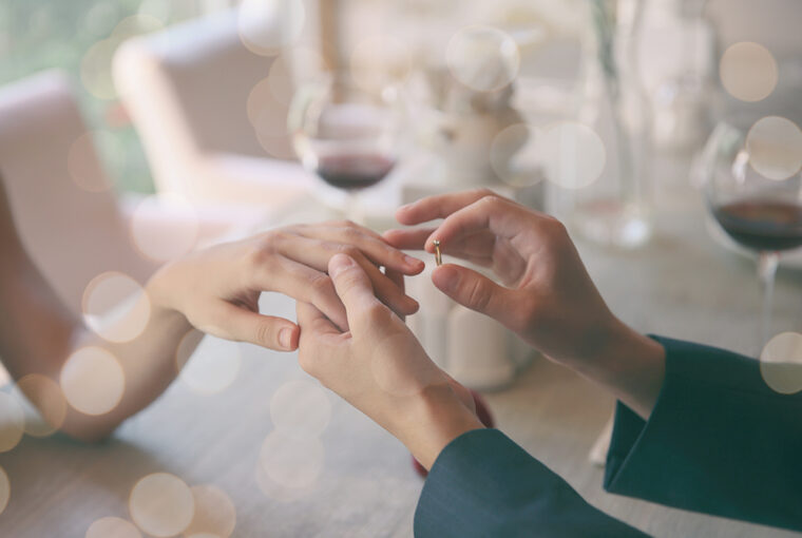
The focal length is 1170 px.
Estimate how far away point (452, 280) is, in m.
0.674
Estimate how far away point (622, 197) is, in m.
1.085
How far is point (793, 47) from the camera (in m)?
2.117
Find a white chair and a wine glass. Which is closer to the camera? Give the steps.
White chair: pixel (209, 114), depth: about 171.0 cm
Wine glass: pixel (346, 134), depth: about 104.7 cm
Depths: 104.7 < 171.0
Closer to the camera: wine glass
